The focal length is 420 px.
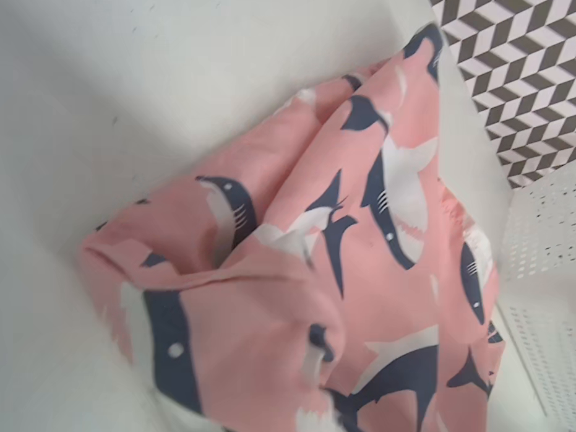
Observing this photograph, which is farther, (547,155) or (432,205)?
(547,155)

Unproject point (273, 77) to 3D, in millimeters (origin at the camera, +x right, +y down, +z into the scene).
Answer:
(-8, -78, 259)

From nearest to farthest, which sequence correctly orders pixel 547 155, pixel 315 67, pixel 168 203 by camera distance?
pixel 168 203 < pixel 315 67 < pixel 547 155

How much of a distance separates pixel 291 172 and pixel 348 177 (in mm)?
35

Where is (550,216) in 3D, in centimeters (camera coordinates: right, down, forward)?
(31.5, 0.2, 49.9)

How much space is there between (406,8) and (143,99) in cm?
33.6

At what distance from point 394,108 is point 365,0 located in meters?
0.15

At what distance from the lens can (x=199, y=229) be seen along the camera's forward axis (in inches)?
6.62

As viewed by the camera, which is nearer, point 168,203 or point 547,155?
point 168,203

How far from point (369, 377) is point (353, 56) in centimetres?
22.5

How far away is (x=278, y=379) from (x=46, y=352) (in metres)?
0.09

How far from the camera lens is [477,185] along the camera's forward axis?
1.690 ft

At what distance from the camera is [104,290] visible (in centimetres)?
13.9

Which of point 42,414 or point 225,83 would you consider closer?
point 42,414

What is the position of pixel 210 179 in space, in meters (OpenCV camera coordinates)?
(-0.033, -0.014, 0.179)

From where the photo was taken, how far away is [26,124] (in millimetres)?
153

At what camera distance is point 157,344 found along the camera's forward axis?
12.6cm

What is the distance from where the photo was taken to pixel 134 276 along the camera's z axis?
13.2 centimetres

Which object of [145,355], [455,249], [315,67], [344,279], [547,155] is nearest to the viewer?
[145,355]

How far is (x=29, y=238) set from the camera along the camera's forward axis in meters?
0.15

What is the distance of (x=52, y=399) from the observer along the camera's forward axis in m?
0.15

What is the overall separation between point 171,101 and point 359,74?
0.14 m

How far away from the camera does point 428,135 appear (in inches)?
12.54
